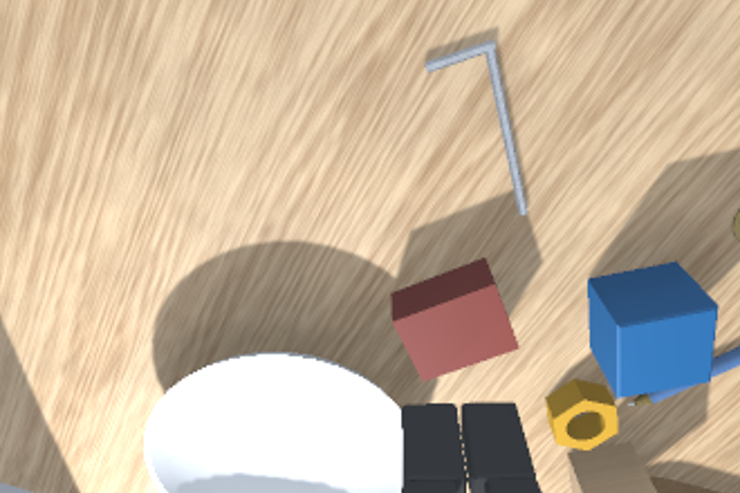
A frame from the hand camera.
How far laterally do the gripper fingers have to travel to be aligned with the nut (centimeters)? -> 9.1 right
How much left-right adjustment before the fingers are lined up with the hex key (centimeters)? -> 2.9 right
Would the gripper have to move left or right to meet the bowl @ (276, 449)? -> left
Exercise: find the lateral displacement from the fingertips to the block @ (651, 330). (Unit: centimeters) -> 9.3 right
